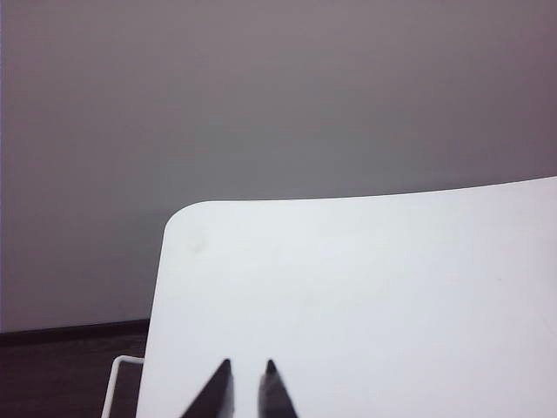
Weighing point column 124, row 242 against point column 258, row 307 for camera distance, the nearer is point column 258, row 307.
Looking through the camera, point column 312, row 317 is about 13 inches away.
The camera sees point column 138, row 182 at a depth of 32 inches.
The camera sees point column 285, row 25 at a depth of 26 inches.
